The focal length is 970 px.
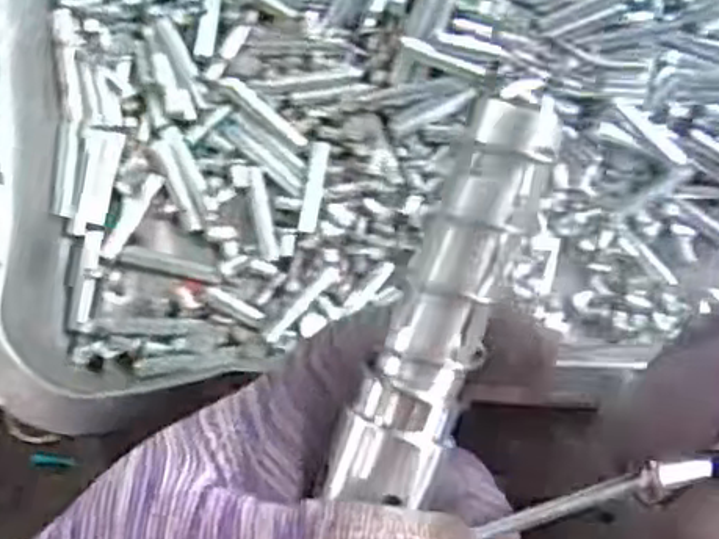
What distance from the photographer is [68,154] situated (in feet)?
0.900

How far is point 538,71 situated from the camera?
0.281m

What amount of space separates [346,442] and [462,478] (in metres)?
0.028

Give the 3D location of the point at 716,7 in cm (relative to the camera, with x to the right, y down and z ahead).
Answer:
(10.4, -7.6, 28.5)

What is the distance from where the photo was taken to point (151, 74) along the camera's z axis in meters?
0.282

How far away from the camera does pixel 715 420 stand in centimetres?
18.0

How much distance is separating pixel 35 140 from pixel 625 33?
0.554 ft

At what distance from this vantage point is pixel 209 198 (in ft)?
0.905

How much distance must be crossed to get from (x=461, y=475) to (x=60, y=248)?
0.132 meters

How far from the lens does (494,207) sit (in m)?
0.188

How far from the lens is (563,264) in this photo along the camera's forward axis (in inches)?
10.92

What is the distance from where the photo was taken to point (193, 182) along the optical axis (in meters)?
0.275

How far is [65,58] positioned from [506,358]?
0.522 feet

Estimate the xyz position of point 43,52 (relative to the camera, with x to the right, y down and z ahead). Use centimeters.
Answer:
(-8.8, -6.0, 27.4)

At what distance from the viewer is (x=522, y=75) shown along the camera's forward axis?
0.281m

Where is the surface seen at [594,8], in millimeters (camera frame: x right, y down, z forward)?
(68, -75, 282)

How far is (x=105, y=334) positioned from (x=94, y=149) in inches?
2.11

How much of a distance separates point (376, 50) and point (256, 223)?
6.2 centimetres
